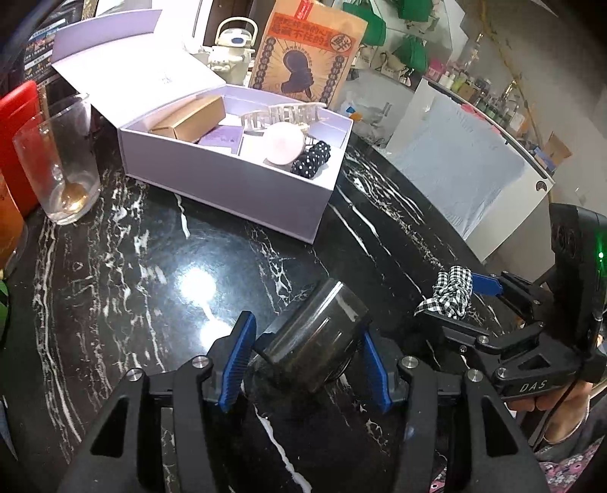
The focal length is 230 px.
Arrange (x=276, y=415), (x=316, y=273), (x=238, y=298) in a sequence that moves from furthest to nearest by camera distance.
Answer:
(x=316, y=273) > (x=238, y=298) > (x=276, y=415)

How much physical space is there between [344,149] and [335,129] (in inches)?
5.14

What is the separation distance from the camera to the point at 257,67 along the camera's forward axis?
27.1 centimetres

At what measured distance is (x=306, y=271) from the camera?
18.5 centimetres

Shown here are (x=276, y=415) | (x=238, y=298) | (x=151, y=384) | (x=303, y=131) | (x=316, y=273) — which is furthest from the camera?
(x=303, y=131)

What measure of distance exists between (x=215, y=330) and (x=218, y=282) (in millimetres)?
36

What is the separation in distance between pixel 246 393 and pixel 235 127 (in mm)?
300

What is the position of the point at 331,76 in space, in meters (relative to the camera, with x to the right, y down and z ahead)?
(0.047, -0.293, 0.294)

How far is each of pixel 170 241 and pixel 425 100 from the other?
1818 mm

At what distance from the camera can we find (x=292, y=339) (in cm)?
8.1

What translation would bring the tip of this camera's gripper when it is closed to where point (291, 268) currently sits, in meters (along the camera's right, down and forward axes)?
(-0.009, -0.025, 0.053)

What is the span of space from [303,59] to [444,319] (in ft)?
1.273

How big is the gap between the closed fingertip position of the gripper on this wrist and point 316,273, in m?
0.062

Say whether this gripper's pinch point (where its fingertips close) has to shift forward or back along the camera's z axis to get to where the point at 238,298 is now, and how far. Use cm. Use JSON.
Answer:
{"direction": "forward", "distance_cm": 2.6}

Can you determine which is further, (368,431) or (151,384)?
(368,431)

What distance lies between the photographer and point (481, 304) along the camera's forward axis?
0.744ft

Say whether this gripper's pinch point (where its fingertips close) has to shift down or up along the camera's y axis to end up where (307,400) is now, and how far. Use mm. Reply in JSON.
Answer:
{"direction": "down", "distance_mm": 55}

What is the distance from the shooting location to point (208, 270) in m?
0.161

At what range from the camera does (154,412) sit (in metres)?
0.057

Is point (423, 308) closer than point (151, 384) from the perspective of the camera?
No

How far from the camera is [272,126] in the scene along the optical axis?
0.767ft

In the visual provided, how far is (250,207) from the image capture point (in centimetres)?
19.0

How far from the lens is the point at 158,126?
191 mm

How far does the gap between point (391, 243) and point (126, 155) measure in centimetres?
30.0

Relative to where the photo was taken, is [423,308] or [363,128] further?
[363,128]

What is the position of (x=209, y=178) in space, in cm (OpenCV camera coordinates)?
(-7.8, -6.6, 17.7)

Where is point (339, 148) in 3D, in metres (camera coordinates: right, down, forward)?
(0.058, -0.171, 0.335)
